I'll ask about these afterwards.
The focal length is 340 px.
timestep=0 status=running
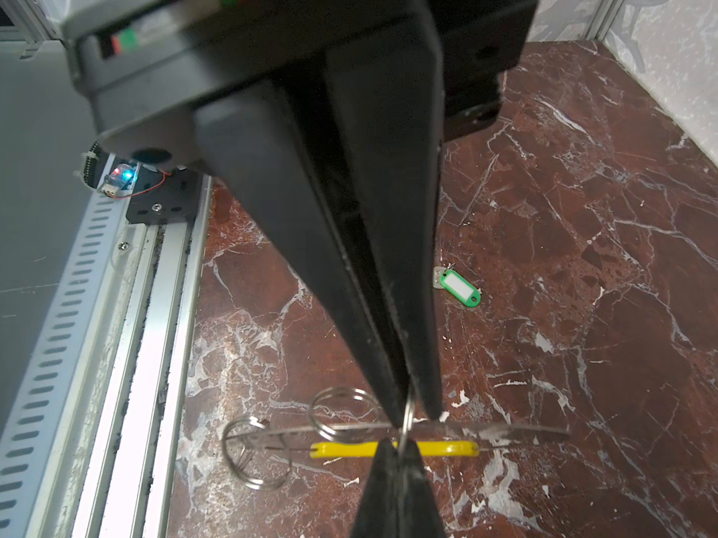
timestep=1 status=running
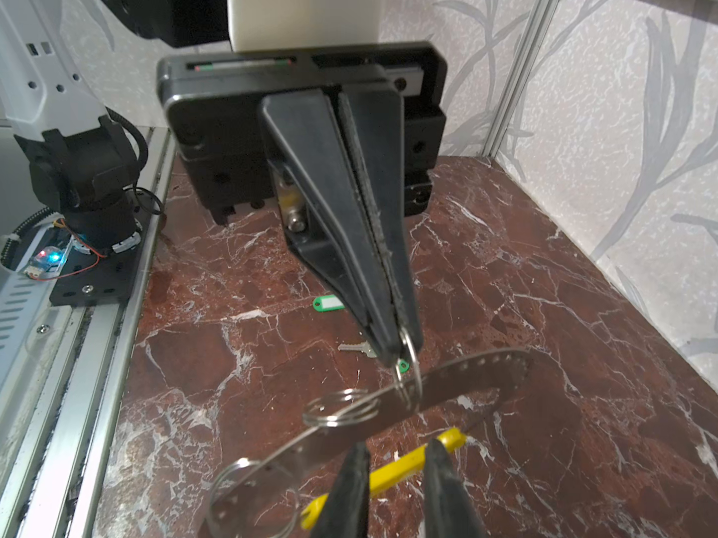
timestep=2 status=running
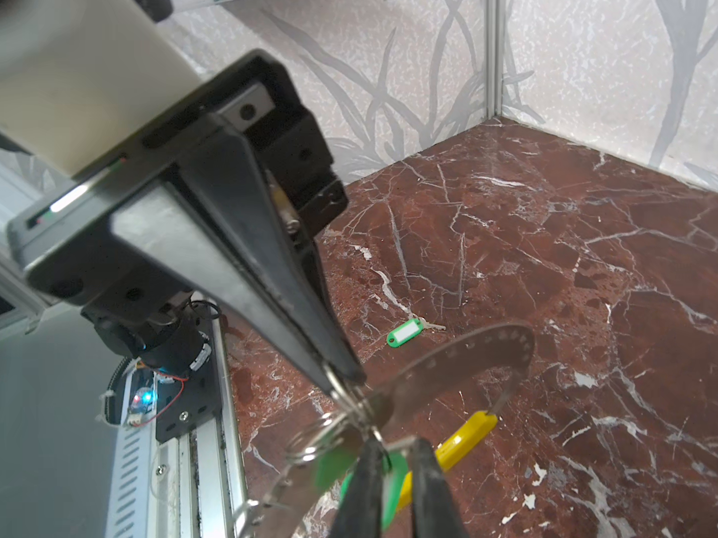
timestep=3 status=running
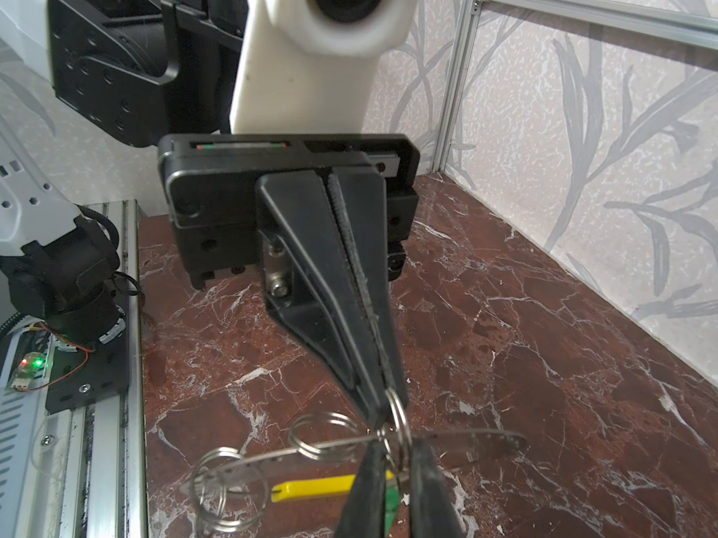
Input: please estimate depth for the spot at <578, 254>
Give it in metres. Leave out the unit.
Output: 0.643
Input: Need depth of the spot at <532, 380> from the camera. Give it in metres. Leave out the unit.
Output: 0.449
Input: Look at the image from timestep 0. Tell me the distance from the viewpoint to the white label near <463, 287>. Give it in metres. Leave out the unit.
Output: 0.349
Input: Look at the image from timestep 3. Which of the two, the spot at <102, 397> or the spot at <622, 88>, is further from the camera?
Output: spot at <622, 88>
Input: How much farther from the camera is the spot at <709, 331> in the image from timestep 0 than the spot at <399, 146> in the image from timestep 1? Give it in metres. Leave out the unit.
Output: 0.214
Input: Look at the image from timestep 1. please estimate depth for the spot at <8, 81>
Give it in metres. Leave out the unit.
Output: 0.315
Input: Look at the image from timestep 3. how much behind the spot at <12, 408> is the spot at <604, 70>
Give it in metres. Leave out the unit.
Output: 0.132
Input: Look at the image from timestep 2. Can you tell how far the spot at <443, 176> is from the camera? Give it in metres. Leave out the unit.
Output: 0.651
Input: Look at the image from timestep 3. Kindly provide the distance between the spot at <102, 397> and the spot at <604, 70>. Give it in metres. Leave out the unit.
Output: 0.846
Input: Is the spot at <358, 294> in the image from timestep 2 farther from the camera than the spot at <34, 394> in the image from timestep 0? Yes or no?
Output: yes
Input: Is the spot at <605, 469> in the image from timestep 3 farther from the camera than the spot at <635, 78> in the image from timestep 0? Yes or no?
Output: no
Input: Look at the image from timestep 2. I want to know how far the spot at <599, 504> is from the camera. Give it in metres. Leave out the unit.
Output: 0.254
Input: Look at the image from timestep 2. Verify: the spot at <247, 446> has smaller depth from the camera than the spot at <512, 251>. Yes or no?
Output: yes
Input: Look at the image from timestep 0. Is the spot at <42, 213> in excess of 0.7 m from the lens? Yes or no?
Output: no
